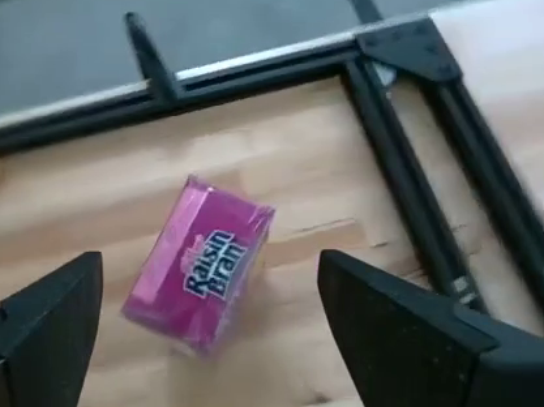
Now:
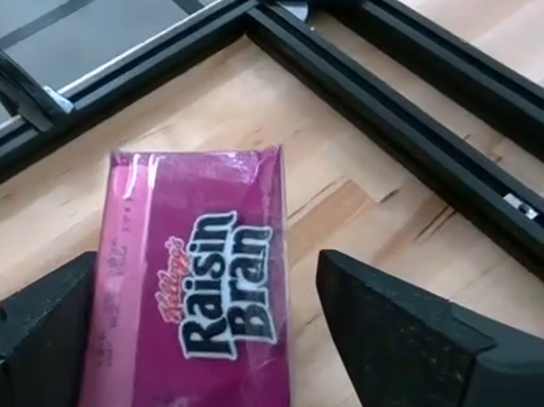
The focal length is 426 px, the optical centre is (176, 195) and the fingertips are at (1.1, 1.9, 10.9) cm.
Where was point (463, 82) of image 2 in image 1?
[483, 182]
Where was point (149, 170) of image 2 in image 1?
[202, 195]
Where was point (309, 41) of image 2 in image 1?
[380, 104]
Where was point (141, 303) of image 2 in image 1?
[174, 259]
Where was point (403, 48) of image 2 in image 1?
[453, 137]
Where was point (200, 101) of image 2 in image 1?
[281, 118]
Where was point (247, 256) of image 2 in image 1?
[229, 258]
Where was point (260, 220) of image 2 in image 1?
[244, 243]
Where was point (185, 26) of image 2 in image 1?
[293, 56]
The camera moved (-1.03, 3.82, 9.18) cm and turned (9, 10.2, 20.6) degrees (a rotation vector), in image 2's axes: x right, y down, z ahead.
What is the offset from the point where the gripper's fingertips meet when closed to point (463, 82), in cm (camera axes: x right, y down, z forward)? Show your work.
Same point in image 1: (483, 182)
Lens distortion: small
Without the rotation = (483, 182) rotated by (-9, -10.2, -20.6) degrees = (369, 162)
Disparity in x = 369 - 463 = -94 px
Pixels from centre = 369 - 176 = 193 px
Depth = (focal length · move right - pixels from centre · move ahead) / disparity = (426 · (-1.03) - 193 · 9.18) / (-94) = (-438.78 - 1771.74) / (-94) = -2210.52 / (-94) = 23.5 cm
Right of the camera ≈ 16.1 cm
Down from the camera ≈ -6.3 cm
From the fingertips = (right, down, depth) - fingertips = (16.1, -6.3, 23.5) - (1.1, 1.9, 10.9) = (15.0, -8.2, 12.6) cm
Would the fingertips close on that exact spot? no
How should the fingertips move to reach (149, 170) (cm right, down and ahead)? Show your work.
Same point in image 1: (202, 195)
Lens distortion: small
Without the rotation = (202, 195) rotated by (-9, -10.2, -20.6) degrees = (138, 266)
Disparity in y = 266 - 170 = 96 px
Pixels from centre = 266 - 195 = 71 px
Depth = (focal length · move down - pixels from centre · move ahead) / disparity = (426 · 3.82 - 71 · 9.18) / 96 = (1627.32 - 651.78) / 96 = 975.54 / 96 = 10.2 cm
Right of the camera = (x - centre x) · depth / focal length = (149 - 176) · 10.2 / 426 = -0.6 cm
Down from the camera = (y - centre y) · depth / focal length = (170 - 195) · 10.2 / 426 = -0.6 cm
From the fingertips = (right, down, depth) - fingertips = (-0.6, -0.6, 10.2) - (1.1, 1.9, 10.9) = (-1.7, -2.5, -0.7) cm
Would the fingertips close on that exact spot? no
